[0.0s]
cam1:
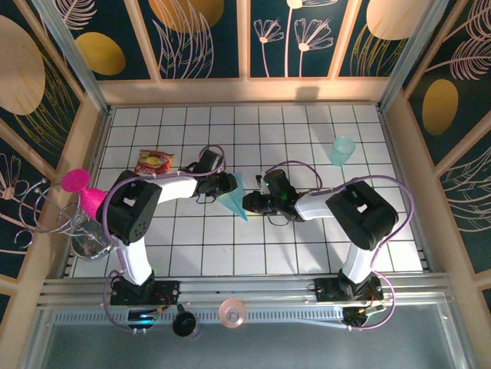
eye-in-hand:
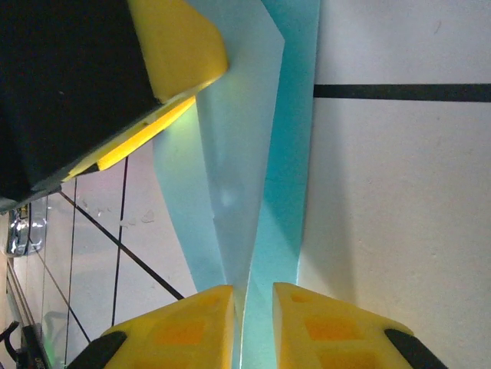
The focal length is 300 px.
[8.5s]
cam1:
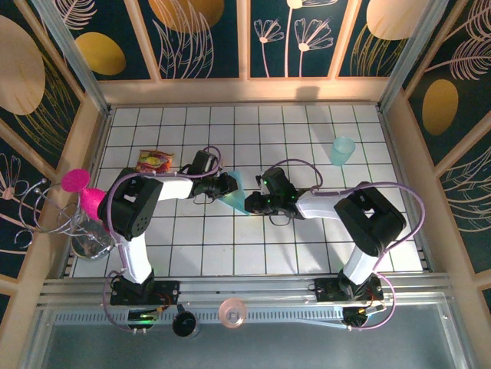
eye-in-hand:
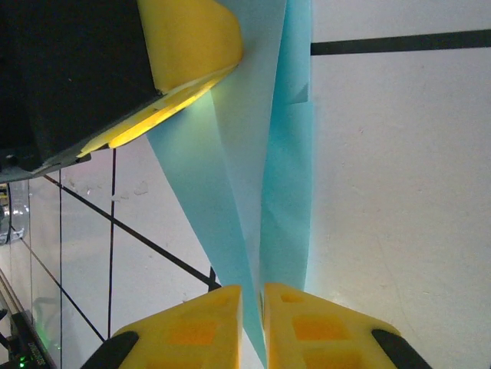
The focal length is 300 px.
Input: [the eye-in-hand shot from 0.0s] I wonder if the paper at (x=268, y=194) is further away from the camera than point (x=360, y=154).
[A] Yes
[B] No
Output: A
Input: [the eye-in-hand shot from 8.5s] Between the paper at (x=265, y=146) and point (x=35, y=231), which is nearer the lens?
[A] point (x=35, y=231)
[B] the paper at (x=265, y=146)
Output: B
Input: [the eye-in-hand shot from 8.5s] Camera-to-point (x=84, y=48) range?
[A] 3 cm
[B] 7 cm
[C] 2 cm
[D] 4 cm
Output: B
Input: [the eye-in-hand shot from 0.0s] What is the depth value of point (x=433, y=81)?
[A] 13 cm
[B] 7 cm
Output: B
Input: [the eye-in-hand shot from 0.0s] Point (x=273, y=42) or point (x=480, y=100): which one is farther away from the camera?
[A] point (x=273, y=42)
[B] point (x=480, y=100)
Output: A
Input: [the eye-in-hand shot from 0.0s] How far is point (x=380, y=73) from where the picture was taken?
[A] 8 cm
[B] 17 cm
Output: A
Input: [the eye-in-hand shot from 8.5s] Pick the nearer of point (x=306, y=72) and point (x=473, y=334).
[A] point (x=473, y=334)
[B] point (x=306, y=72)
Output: A
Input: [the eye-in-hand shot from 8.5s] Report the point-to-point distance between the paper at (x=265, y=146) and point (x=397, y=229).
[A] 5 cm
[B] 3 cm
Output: A
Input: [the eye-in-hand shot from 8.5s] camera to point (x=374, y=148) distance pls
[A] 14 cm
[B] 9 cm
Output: B
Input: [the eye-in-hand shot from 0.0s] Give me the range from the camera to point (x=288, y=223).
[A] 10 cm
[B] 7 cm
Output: A
